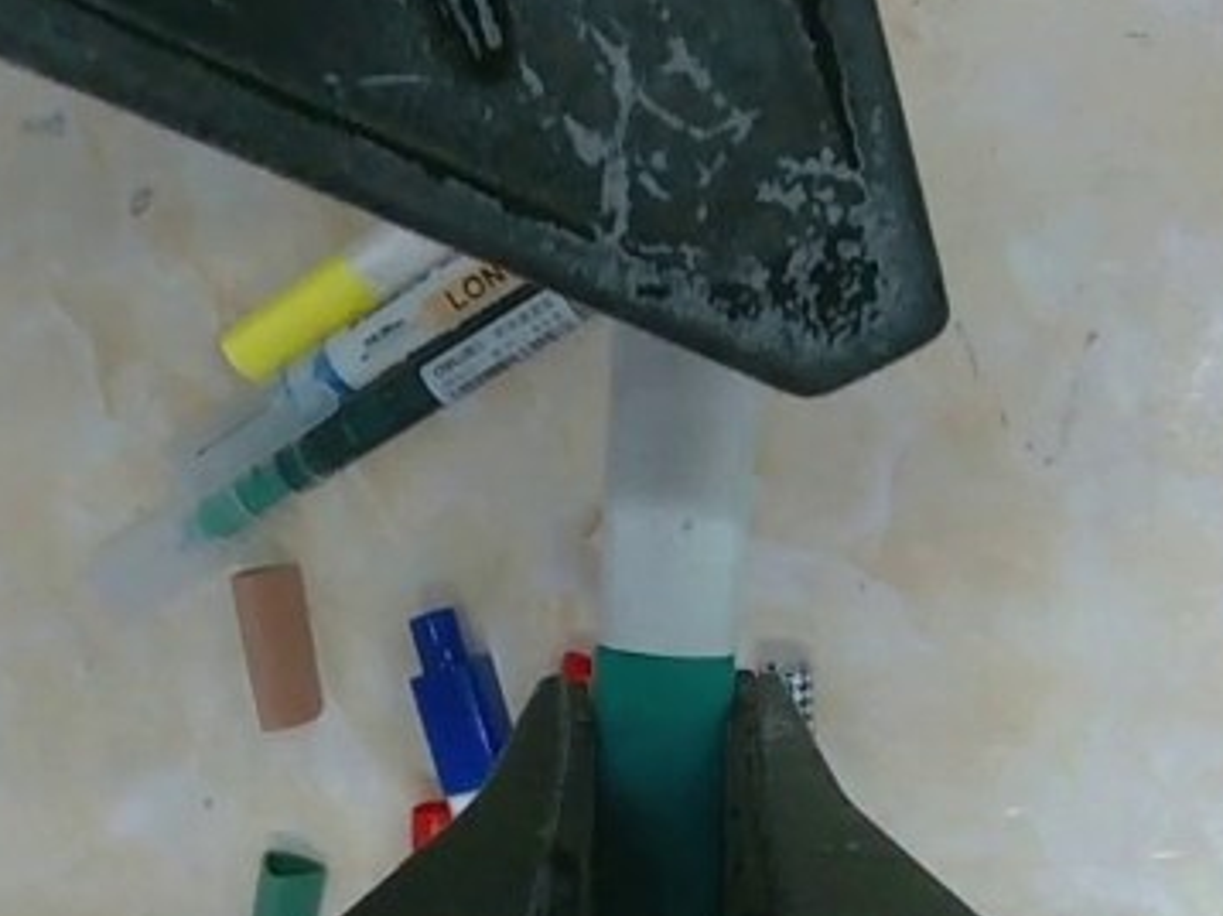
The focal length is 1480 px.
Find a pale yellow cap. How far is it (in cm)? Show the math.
Position in the image: (329, 299)
Endpoints: (231, 365), (359, 279)
Size in pixels = sqrt((359 - 231)^2 + (365 - 279)^2) = 154 px
Actual size: about 2.9 cm
Distance = focal length * actual size / size in pixels = 1480 * 2.9 / 154 = 27.9 cm
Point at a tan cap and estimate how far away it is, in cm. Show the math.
Position in the image: (268, 589)
Endpoints: (263, 570), (295, 727)
Size in pixels = sqrt((295 - 263)^2 + (727 - 570)^2) = 160 px
Actual size: about 3.0 cm
Distance = focal length * actual size / size in pixels = 1480 * 3.0 / 160 = 27.8 cm
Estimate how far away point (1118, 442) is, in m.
0.245
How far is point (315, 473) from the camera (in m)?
0.273
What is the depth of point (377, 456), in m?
0.277
